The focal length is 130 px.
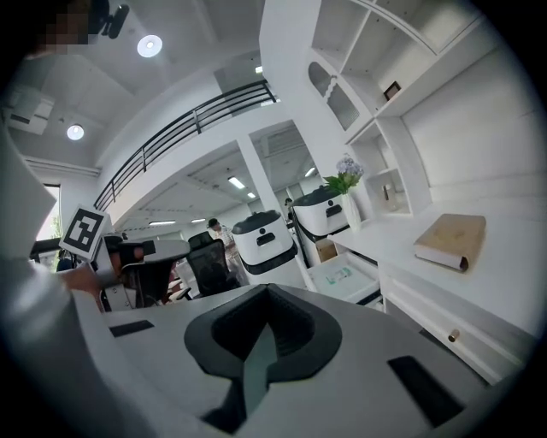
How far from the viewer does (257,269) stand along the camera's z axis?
1.09 meters

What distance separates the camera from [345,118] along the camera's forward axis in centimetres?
58.2

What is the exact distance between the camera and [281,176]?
16.197 ft

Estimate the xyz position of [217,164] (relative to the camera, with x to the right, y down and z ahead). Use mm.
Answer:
(-1236, -1288, 2714)

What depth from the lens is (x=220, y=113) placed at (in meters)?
2.00

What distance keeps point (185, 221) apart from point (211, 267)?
159.50 inches

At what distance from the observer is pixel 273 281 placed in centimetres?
107.7

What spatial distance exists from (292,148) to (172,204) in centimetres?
402.5

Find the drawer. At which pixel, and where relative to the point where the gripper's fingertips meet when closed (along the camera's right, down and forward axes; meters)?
[355,287], offset (0.395, 0.252, 0.384)

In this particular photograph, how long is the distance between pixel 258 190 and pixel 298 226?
2.838 feet

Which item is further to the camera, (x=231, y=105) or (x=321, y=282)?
(x=231, y=105)

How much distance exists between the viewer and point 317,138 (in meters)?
1.41

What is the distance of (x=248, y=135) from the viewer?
6.056ft

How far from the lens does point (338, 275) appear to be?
0.64 metres

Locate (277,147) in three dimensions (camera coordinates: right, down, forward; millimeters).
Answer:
(162, -1919, 3125)

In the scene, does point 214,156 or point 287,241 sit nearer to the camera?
point 287,241

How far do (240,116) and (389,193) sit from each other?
2356 millimetres

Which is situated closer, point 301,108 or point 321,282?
point 321,282
